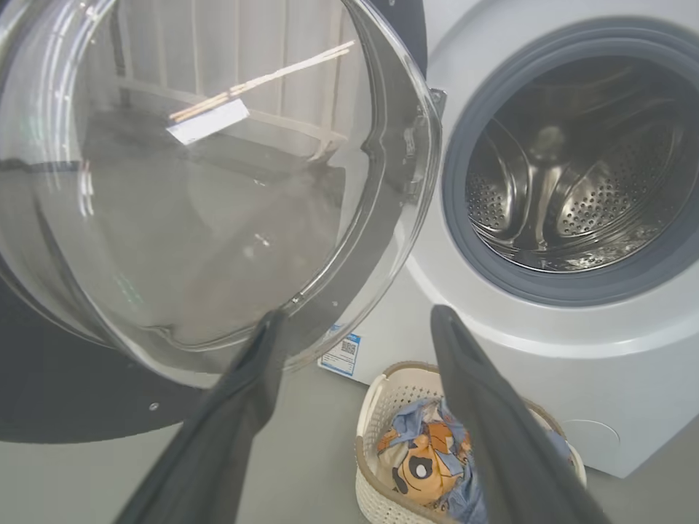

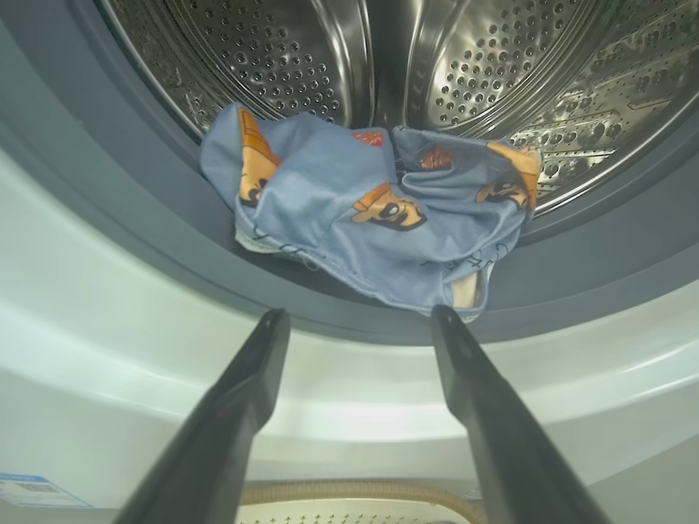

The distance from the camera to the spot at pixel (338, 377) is 7.7 inches.
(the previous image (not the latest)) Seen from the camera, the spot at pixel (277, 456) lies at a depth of 22.1 inches.
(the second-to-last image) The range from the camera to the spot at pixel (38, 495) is 18.4 inches.
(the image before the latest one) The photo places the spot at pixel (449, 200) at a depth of 18.0 inches.
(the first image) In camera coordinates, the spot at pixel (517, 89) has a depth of 14.7 inches.
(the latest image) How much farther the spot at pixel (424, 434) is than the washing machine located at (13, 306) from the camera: 3.5 inches.
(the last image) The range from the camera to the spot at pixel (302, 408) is 8.4 inches.
